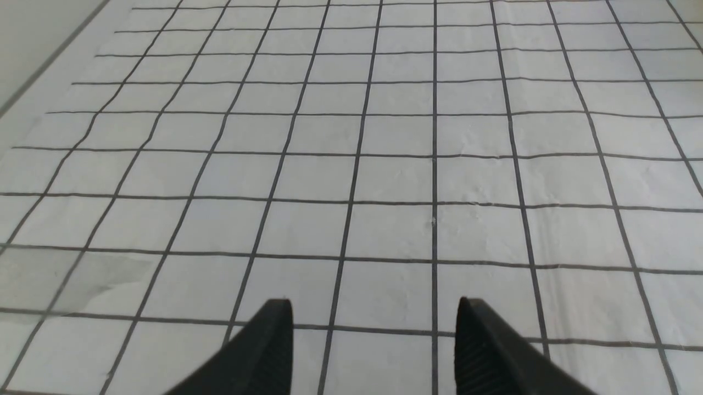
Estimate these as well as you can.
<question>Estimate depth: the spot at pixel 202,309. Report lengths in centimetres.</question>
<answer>23.6 centimetres</answer>
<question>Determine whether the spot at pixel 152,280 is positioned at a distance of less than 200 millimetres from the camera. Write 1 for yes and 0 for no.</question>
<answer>0</answer>
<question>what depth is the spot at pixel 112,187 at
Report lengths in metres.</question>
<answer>0.299 metres</answer>
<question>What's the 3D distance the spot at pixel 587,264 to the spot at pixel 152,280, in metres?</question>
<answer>0.214 metres</answer>
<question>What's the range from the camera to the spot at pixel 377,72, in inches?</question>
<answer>14.5 inches</answer>
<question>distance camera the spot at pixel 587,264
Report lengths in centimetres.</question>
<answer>24.0 centimetres</answer>
